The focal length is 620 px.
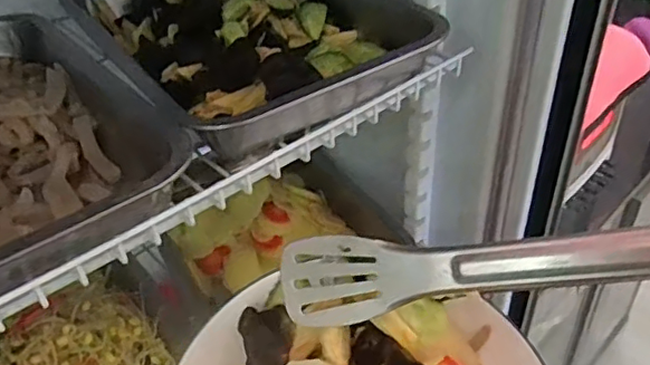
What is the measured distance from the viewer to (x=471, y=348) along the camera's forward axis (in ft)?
1.186

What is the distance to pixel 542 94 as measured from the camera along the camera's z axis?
1.614 feet

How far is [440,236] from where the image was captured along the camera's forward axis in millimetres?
644

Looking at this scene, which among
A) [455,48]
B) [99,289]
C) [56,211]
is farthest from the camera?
[99,289]

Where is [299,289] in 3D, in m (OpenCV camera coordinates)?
(-0.013, 0.054, 0.310)

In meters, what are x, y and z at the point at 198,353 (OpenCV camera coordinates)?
(-0.072, 0.096, 0.347)

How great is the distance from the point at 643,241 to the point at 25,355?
0.484 meters

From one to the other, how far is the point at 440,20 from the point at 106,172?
0.832 ft

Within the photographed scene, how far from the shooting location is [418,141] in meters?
0.579

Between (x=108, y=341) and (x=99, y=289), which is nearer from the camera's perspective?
(x=108, y=341)

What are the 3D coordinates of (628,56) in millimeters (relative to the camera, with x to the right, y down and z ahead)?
(355, -148, 742)

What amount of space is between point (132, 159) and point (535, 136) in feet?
1.048

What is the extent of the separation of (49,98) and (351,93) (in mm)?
216

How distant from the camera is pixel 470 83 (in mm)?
527

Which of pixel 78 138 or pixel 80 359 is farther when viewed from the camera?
pixel 80 359

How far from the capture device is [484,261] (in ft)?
0.895

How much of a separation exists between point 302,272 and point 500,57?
279 mm

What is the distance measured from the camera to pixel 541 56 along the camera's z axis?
475mm

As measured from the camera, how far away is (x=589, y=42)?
0.459m

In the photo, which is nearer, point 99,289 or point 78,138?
point 78,138

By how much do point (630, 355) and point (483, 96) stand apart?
1.370 metres

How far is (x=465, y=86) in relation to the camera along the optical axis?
531 mm

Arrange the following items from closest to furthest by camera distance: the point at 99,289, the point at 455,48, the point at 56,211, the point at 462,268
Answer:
1. the point at 462,268
2. the point at 56,211
3. the point at 455,48
4. the point at 99,289
